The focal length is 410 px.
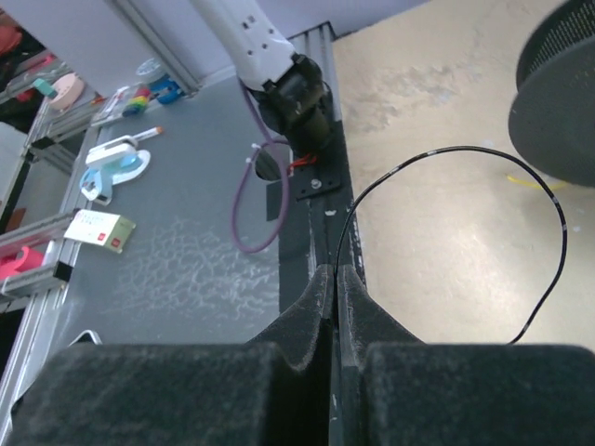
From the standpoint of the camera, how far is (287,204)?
57.0cm

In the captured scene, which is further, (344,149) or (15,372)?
(15,372)

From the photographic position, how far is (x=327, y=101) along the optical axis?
60.9 cm

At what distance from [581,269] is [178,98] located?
0.769 m

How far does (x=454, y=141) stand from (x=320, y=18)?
0.411m

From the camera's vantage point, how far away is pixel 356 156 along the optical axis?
57.0 cm

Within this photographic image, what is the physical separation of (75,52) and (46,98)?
16.98 inches

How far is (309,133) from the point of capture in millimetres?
559

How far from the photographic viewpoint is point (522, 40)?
534 mm

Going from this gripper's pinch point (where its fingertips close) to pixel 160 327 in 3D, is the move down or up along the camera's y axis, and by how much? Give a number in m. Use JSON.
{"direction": "down", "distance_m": 0.125}

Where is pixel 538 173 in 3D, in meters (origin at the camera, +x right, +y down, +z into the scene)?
(0.274, -0.057, 0.432)

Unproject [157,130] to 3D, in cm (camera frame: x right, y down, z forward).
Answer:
(-26.7, -17.8, 81.1)

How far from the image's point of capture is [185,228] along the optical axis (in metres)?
0.648

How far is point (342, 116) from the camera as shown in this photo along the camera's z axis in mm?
625

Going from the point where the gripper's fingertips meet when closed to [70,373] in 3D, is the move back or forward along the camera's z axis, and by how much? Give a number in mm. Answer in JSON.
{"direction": "back", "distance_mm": 114}

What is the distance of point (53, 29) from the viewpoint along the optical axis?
84.1 centimetres

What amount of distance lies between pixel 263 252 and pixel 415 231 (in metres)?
0.205

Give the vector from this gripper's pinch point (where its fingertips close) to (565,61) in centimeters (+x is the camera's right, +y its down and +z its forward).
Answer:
(18.8, -14.0, 13.5)

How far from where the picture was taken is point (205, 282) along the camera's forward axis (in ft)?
1.877

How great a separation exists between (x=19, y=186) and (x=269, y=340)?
331.1cm

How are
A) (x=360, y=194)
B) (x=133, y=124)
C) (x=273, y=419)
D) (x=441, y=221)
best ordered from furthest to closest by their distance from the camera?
(x=133, y=124) > (x=360, y=194) > (x=441, y=221) > (x=273, y=419)

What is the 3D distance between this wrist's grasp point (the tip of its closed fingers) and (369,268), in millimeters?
336

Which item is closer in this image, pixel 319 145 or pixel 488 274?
pixel 488 274

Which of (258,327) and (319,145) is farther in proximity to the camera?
(319,145)

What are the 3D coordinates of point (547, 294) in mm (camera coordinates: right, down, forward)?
(243, 69, 367)

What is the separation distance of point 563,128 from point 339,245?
0.269 metres

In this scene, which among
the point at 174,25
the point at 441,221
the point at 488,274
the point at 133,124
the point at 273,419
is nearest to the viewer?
the point at 273,419
